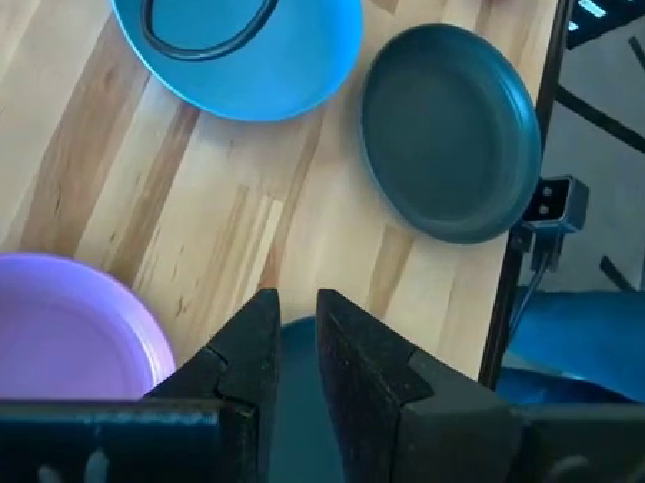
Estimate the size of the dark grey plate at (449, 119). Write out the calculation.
Real size ≈ 19.8 cm
Edges: (415, 28), (486, 240)
Size in the image = √((486 − 415)² + (240 − 28)²) = 224 px
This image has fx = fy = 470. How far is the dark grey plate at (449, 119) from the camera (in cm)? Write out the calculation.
Distance = focal length × real size / size in the image = 470 × 19.8 / 224 = 41.5 cm
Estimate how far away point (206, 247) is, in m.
0.349
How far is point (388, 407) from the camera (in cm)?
6.3
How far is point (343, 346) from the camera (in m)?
0.081
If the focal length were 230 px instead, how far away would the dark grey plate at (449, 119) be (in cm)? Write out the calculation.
Distance = focal length × real size / size in the image = 230 × 19.8 / 224 = 20.3 cm
